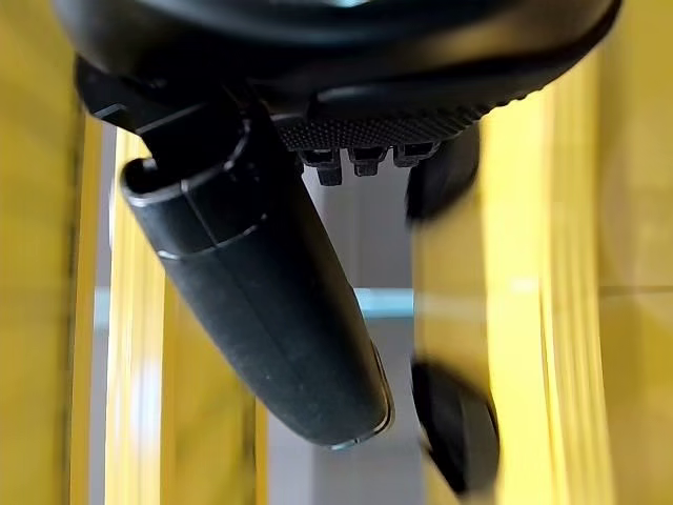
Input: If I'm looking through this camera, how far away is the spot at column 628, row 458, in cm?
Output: 25.5 centimeters
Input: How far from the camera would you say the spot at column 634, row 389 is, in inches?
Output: 10.6 inches
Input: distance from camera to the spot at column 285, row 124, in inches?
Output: 2.4 inches
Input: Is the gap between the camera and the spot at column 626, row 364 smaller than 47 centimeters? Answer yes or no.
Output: Yes
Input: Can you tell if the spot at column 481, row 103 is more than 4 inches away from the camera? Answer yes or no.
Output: No
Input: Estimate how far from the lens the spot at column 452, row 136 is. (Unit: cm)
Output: 7.0 centimeters
